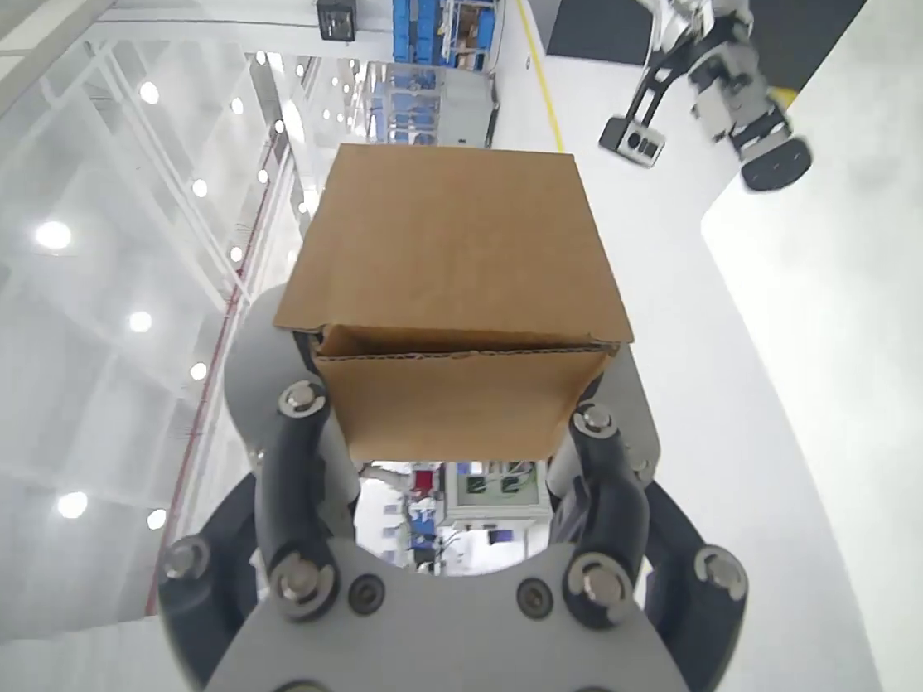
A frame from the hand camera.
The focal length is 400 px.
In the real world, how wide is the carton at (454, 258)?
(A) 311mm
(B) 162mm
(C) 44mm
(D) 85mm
D

